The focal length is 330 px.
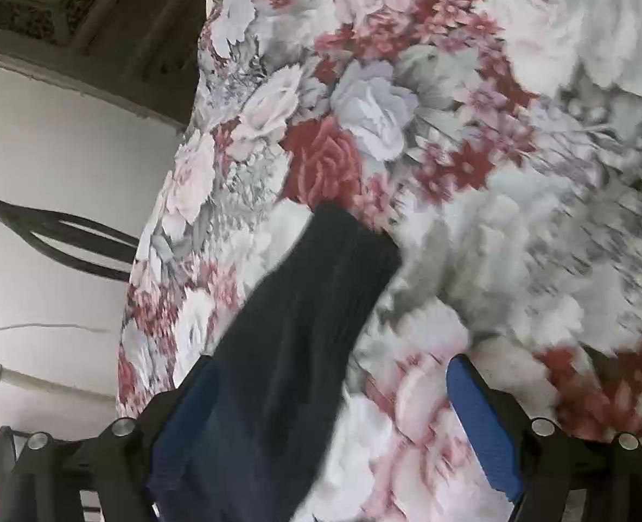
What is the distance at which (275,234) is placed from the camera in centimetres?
19.9

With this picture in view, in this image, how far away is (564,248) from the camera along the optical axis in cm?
8.6

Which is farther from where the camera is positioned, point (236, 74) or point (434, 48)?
point (236, 74)

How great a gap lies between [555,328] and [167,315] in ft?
1.016

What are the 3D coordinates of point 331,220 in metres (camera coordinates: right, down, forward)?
(0.005, -0.020, 0.166)

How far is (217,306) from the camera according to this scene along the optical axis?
233 mm

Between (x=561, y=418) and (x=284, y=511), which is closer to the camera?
(x=561, y=418)

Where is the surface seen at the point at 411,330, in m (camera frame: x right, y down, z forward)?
(0.034, 0.026, 0.123)

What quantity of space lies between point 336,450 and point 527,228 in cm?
11.9

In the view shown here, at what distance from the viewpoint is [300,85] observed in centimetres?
21.2

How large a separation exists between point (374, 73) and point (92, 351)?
864 millimetres

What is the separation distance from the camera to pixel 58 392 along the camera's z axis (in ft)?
1.755

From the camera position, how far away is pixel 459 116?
12.2 cm

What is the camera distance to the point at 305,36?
21.1 cm

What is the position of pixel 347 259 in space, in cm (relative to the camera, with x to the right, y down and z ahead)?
(1.2, 0.0, 15.2)

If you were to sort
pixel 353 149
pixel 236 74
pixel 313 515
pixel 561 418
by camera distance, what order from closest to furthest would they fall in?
1. pixel 561 418
2. pixel 313 515
3. pixel 353 149
4. pixel 236 74

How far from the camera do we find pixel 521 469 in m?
0.055

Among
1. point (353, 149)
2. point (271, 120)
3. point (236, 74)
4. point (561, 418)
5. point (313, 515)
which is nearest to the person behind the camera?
point (561, 418)

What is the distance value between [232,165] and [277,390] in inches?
6.94

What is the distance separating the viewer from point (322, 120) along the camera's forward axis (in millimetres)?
189

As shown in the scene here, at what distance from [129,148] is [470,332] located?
0.820 m

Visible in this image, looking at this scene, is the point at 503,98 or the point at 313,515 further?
the point at 313,515

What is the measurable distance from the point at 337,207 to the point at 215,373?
98 mm
